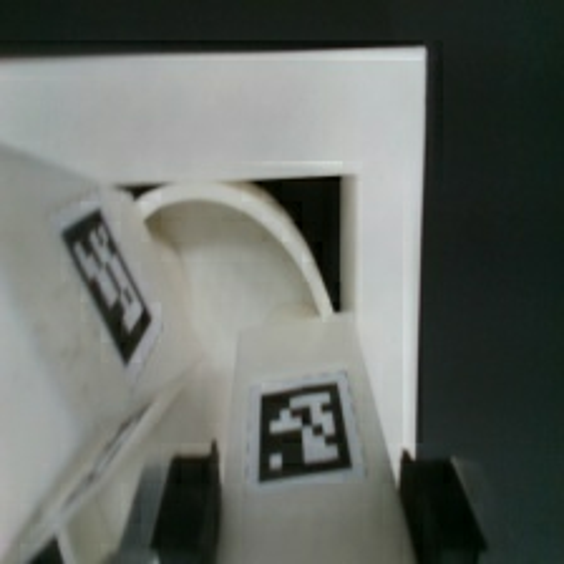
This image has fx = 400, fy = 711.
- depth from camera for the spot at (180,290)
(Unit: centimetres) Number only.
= 14.7
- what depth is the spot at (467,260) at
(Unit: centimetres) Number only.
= 16.4
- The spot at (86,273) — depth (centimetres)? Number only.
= 9.6
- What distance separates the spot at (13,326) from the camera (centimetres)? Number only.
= 7.1
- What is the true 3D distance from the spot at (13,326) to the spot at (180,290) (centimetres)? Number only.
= 7.7
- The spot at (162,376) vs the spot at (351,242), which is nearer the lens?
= spot at (162,376)
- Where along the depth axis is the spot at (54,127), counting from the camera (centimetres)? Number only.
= 12.2
